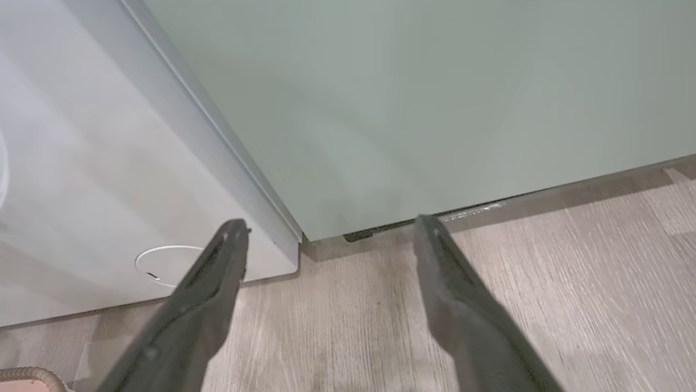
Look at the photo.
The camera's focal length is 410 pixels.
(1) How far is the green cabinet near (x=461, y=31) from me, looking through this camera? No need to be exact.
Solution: 25 centimetres
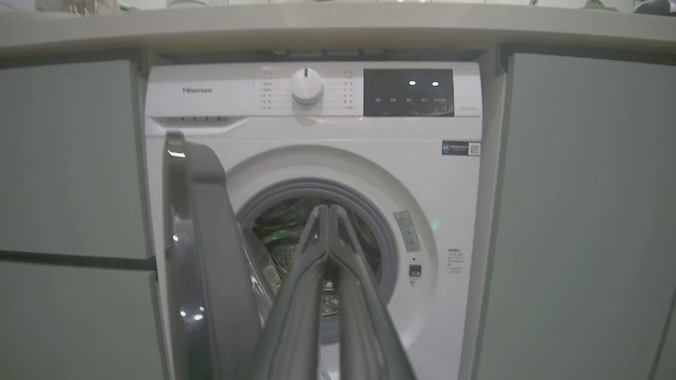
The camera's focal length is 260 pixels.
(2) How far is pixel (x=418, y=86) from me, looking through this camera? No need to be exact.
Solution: 42 centimetres
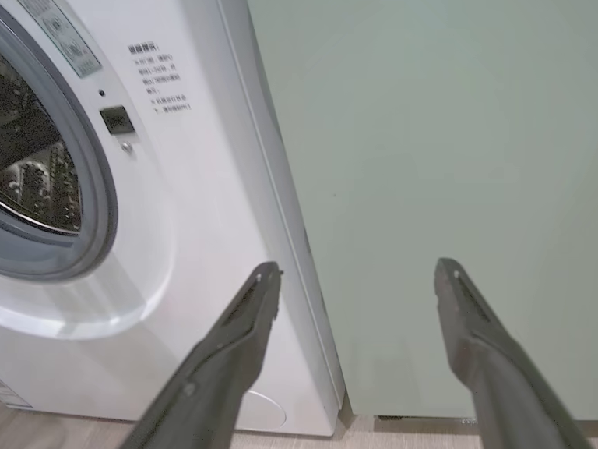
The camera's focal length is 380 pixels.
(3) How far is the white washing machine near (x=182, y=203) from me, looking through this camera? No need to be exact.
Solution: 33 centimetres
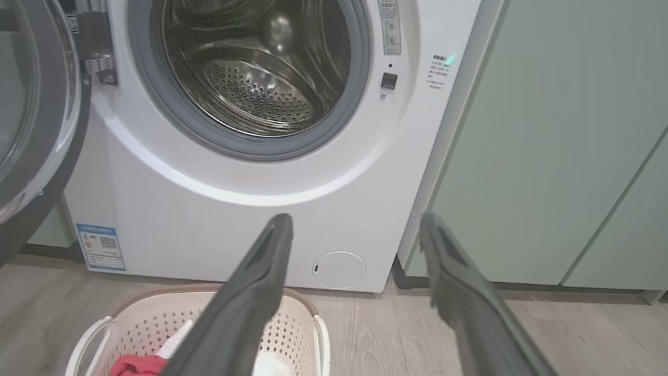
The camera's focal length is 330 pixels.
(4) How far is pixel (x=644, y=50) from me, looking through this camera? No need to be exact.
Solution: 46 centimetres
